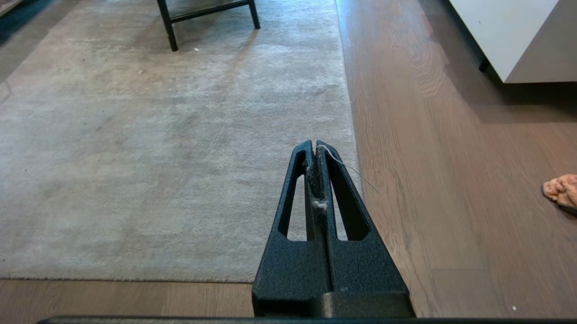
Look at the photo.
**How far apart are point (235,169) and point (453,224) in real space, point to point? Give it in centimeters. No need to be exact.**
64 centimeters

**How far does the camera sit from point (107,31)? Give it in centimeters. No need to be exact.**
142 centimeters

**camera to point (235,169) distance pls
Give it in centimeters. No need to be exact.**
90 centimeters

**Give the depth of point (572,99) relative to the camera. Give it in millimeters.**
1031 millimeters

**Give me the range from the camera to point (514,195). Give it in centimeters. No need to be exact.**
81 centimeters

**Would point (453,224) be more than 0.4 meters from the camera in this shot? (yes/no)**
yes

